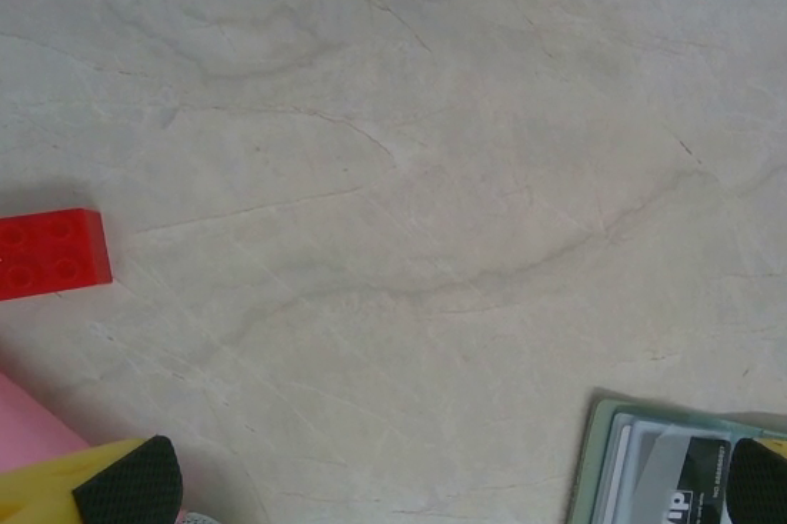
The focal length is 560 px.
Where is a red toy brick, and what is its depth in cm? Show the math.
Position in the image: (52, 252)
Endpoints: (43, 213), (56, 290)
Apparent span = sqrt((56 - 43)**2 + (290 - 213)**2) = 78 px
Real span ~ 3.1 cm
Depth = focal length * real span / apparent span = 560 * 3.1 / 78 = 22.3 cm
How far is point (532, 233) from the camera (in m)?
0.284
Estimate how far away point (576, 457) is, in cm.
28.8
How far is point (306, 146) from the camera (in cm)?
25.9
